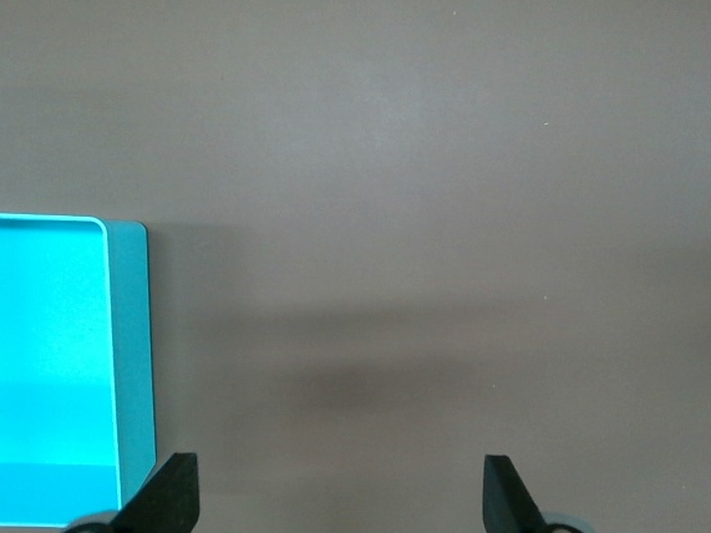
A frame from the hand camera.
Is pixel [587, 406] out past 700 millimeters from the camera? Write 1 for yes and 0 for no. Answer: 0
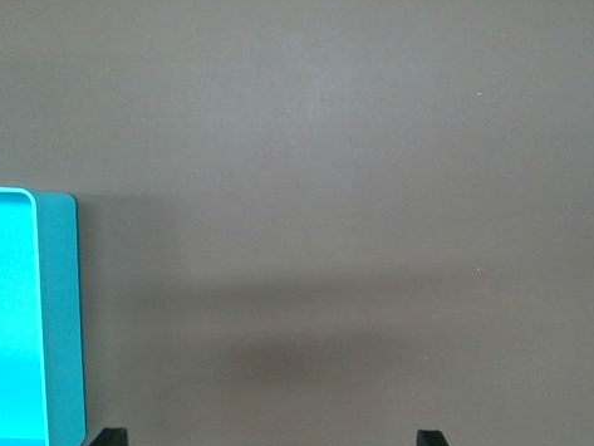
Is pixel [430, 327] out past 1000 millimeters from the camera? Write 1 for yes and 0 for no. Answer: 0
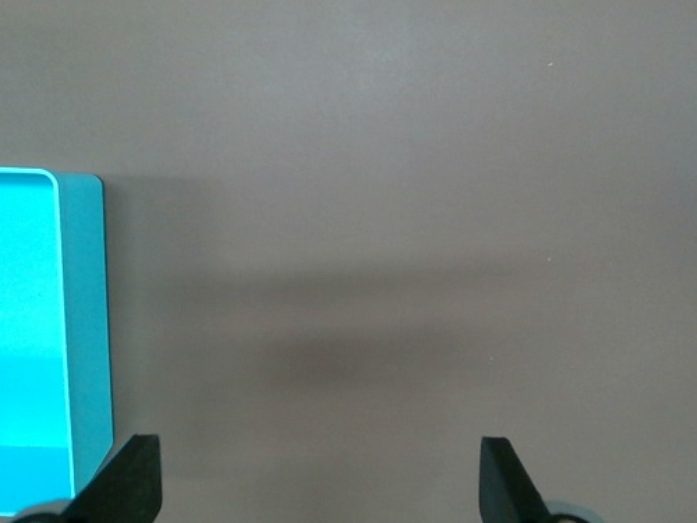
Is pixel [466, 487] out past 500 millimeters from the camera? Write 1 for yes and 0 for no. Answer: 1
